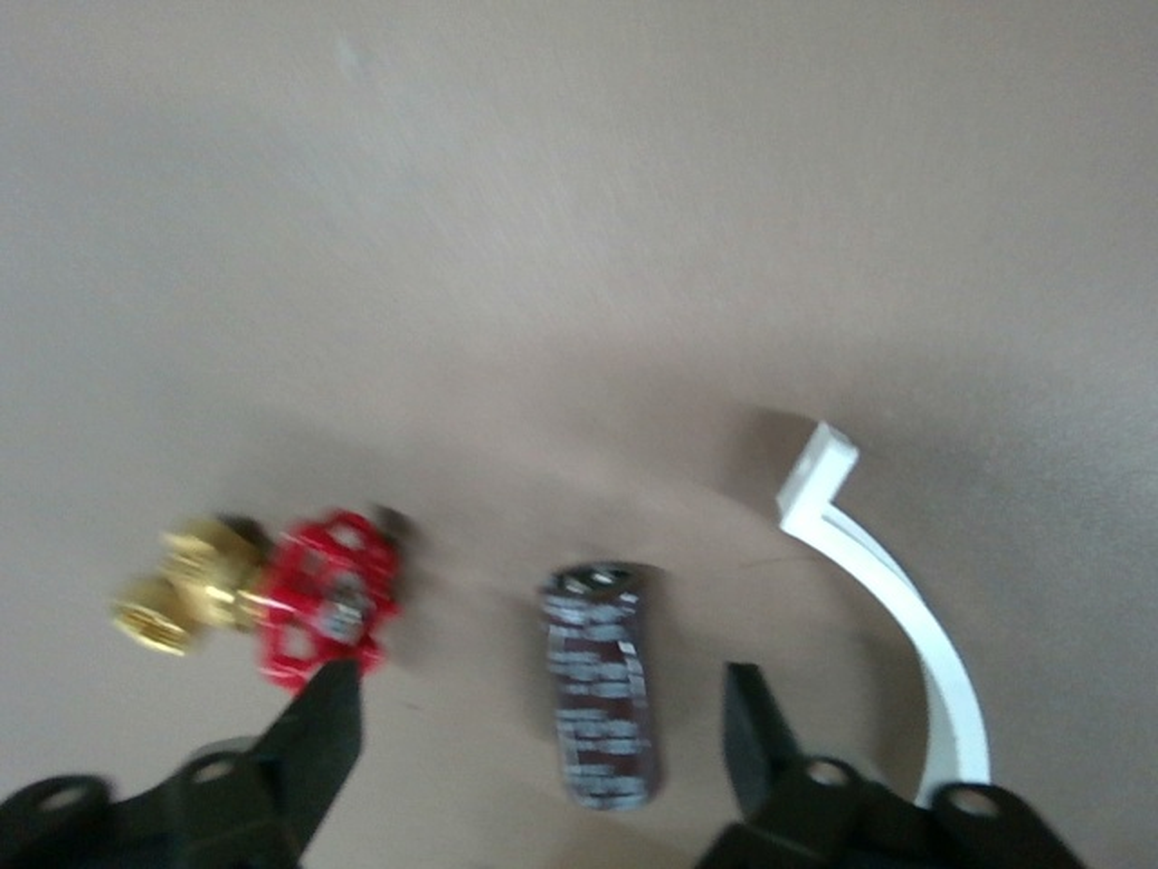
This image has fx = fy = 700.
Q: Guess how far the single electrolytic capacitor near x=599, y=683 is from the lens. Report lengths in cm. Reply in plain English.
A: The depth of the single electrolytic capacitor near x=599, y=683 is 17.9 cm.
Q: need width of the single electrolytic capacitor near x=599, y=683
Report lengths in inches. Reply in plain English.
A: The physical width of the single electrolytic capacitor near x=599, y=683 comes out to 1.0 in.
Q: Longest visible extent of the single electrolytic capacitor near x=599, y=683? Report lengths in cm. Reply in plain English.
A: The span of the single electrolytic capacitor near x=599, y=683 along its longest direction is 6.4 cm.
